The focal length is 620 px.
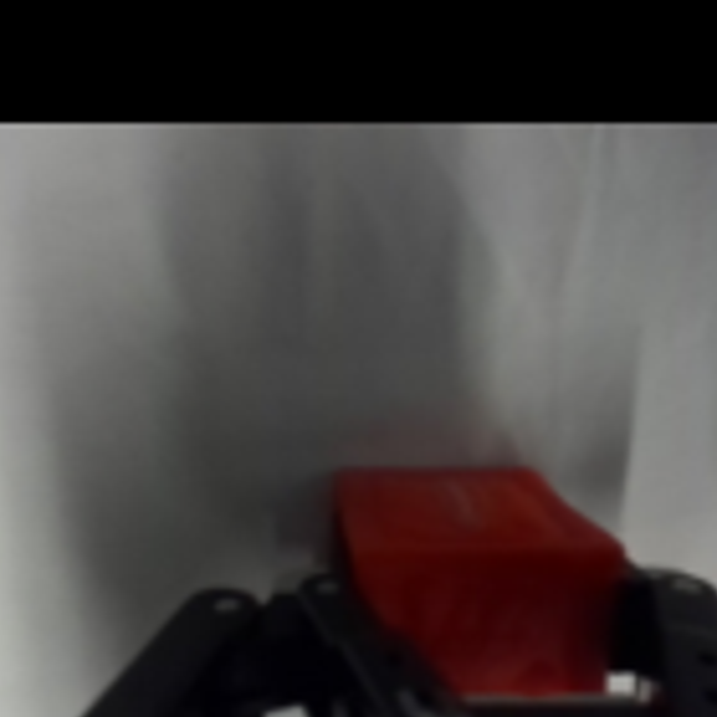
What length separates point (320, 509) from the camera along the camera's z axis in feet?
0.528

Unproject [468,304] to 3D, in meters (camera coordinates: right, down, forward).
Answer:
(0.028, -0.013, 0.160)

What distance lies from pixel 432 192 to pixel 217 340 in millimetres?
63

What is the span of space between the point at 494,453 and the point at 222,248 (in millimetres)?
86

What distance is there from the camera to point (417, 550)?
11.3 centimetres

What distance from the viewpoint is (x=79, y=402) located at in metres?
0.151

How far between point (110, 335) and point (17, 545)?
60 mm

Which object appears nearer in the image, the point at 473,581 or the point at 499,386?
the point at 473,581

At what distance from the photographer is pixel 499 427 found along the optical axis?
0.164 m

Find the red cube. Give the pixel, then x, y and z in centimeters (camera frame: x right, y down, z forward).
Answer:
[473, 576], at (2.2, 4.1, 11.3)

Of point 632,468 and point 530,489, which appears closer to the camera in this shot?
point 530,489

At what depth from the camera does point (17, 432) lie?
0.150 m

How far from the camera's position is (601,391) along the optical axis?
0.546 ft

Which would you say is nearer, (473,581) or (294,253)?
(473,581)

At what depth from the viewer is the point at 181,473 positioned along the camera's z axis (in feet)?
0.511

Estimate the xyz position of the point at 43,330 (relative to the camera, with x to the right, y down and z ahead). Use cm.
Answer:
(-7.5, -0.6, 14.9)

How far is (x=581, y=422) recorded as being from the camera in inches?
6.56
